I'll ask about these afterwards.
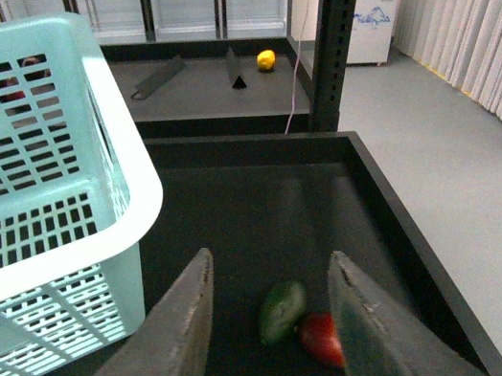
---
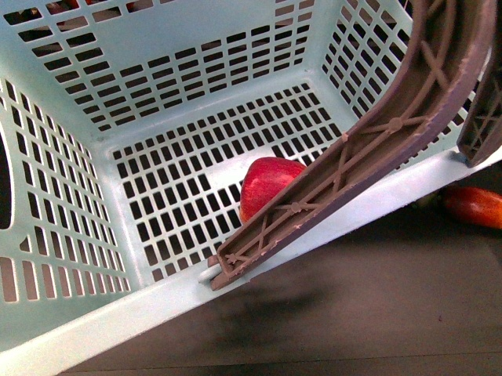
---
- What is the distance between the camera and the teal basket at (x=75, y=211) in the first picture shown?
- approximately 425 mm
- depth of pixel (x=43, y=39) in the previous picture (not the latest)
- approximately 340 mm
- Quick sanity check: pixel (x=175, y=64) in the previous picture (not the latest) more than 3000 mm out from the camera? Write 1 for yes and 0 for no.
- 0
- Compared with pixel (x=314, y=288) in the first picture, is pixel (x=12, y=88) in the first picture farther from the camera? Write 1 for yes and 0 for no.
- 0
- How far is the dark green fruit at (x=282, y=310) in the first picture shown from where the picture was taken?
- approximately 505 mm
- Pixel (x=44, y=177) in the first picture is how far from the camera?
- approximately 428 mm
